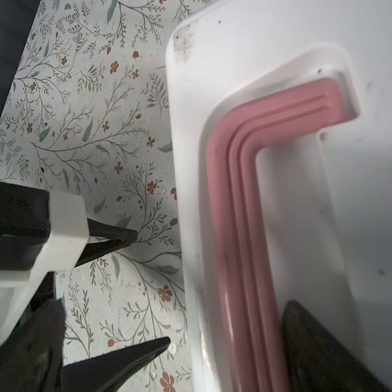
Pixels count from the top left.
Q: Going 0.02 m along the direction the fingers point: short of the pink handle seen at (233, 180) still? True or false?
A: True.
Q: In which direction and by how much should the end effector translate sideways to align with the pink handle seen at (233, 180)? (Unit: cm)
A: 2.7 cm right.
